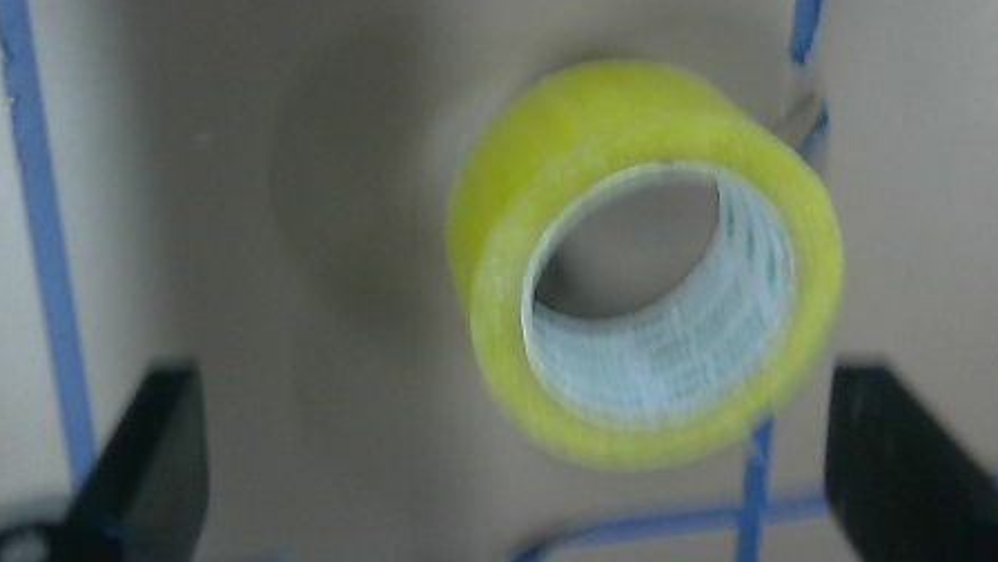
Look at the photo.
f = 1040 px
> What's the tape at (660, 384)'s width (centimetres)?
12.3 centimetres.
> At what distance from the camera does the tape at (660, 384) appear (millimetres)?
326 millimetres.
